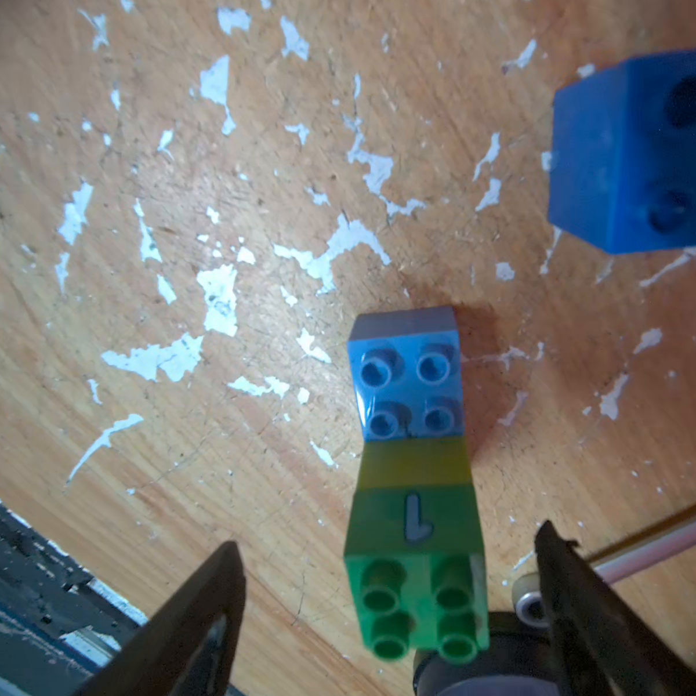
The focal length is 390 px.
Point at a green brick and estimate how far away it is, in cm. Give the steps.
Location: (412, 540)
Edges: (349, 577), (485, 572)
Size in pixels = √((485 − 349)² + (577 − 572)²) = 136 px
Real size ≈ 3.0 cm
Distance from the camera = focal length × real size ÷ size in pixels = 390 × 3.0 ÷ 136 = 8.6 cm
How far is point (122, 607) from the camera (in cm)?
19.4
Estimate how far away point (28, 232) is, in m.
0.123
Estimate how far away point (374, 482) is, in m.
0.104
